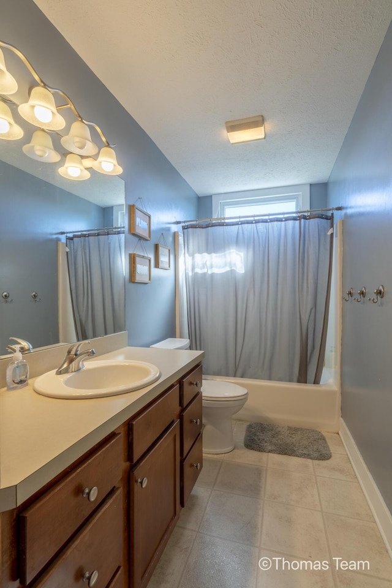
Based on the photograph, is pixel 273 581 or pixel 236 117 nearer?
pixel 273 581

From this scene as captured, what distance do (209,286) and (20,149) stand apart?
1.86m

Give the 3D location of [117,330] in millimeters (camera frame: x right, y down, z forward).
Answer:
(-479, 222, 1632)

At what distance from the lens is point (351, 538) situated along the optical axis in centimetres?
125

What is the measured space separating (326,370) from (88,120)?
8.77ft

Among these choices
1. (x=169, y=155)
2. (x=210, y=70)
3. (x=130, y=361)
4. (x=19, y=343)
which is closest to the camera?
(x=19, y=343)

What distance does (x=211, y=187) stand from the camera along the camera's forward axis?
10.2 feet

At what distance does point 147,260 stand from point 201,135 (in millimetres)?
1050

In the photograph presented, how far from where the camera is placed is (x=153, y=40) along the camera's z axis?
131cm

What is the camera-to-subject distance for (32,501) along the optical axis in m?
0.51

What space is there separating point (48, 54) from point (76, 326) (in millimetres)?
1237

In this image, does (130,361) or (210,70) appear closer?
(130,361)

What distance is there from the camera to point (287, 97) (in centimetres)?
168

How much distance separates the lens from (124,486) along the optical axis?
0.80 meters

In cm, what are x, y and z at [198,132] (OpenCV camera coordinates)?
(2, -122, 203)

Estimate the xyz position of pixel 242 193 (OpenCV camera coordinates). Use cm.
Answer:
(57, -121, 324)

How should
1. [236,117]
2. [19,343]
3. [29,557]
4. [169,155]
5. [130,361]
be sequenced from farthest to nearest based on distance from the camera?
1. [169,155]
2. [236,117]
3. [130,361]
4. [19,343]
5. [29,557]

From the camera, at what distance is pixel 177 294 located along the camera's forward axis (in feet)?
8.71

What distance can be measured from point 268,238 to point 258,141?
80 centimetres

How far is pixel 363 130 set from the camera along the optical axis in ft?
5.37

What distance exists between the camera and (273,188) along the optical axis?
10.2 ft

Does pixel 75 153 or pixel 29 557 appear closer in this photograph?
pixel 29 557

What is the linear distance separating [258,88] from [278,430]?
8.02 feet
